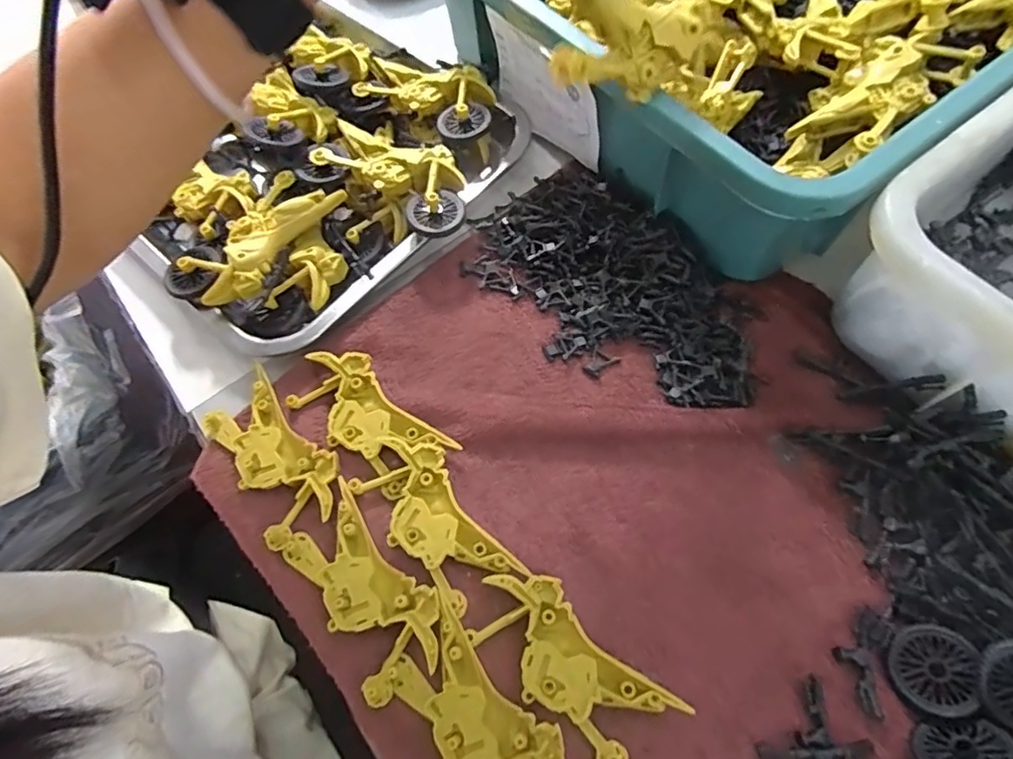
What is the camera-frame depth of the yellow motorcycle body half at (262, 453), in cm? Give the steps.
Opposite edges: (257, 364), (325, 521)
Physical size parallel to the image plane ≈ 9.9 cm
Size in pixels = √((325 − 257)² + (521 − 364)²) = 171 px
Focal length ≈ 560 px
Depth = focal length × physical size / size in pixels = 560 × 9.9 / 171 = 32.4 cm
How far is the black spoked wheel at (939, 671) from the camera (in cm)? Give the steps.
Opposite edges: (933, 624), (933, 715)
Physical size parallel to the image plane ≈ 4.2 cm
Size in pixels = 715 − 624 = 91 px
Depth = focal length × physical size / size in pixels = 560 × 4.2 / 91 = 25.8 cm
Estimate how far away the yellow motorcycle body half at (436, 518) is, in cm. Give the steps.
Opposite edges: (399, 437), (494, 573)
Physical size parallel to the image plane ≈ 8.9 cm
Size in pixels = √((494 − 399)² + (573 − 437)²) = 166 px
Depth = focal length × physical size / size in pixels = 560 × 8.9 / 166 = 30.0 cm
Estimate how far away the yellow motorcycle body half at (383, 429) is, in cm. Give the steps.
Opposite edges: (317, 351), (439, 470)
Physical size parallel to the image plane ≈ 10.0 cm
Size in pixels = √((439 − 317)² + (470 − 351)²) = 170 px
Depth = focal length × physical size / size in pixels = 560 × 10.0 / 170 = 32.9 cm
